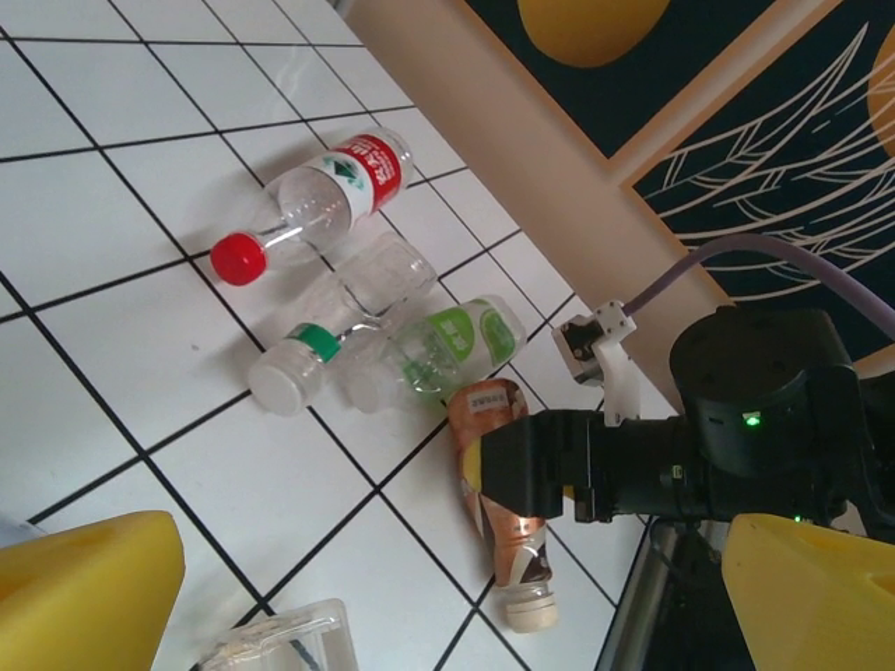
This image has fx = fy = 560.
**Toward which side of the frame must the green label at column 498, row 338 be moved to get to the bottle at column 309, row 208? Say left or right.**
left

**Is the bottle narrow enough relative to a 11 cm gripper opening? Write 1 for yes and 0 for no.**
1

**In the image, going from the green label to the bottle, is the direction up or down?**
up

